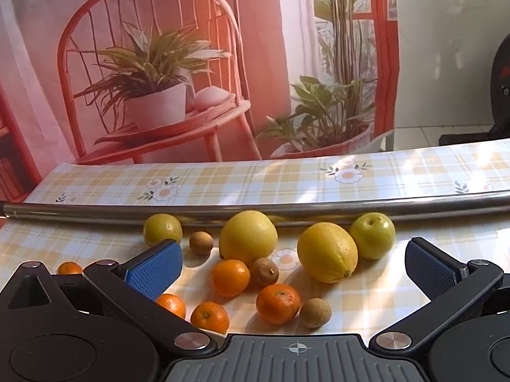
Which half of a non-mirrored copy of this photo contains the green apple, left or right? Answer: right
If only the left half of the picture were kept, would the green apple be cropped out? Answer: yes
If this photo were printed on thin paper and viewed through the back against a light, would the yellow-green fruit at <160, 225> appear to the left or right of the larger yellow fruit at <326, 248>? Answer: right
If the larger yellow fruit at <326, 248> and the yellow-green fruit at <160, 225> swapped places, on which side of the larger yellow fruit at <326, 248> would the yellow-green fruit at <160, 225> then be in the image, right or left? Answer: right
